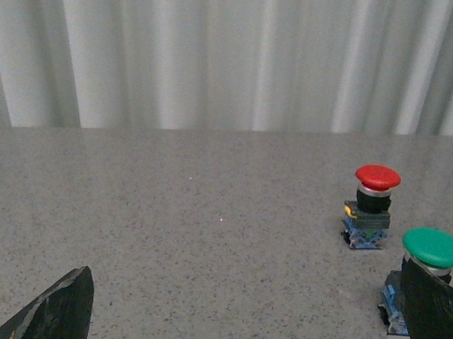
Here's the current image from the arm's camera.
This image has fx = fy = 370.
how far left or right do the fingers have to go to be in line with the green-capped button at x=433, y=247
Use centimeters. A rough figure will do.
It comes to 14 centimeters to the right.
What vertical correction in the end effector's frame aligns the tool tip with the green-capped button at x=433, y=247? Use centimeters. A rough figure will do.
Move the gripper 8 centimeters down.
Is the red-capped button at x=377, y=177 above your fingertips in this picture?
Yes.
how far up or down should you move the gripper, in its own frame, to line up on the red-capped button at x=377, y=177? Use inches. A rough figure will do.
It's 3 inches down.
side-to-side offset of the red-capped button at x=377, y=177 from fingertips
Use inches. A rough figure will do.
6 inches to the right or so.
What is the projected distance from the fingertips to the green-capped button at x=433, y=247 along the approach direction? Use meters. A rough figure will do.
It's 0.12 meters.
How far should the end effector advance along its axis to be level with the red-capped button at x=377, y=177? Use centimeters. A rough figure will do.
21 centimeters or so.
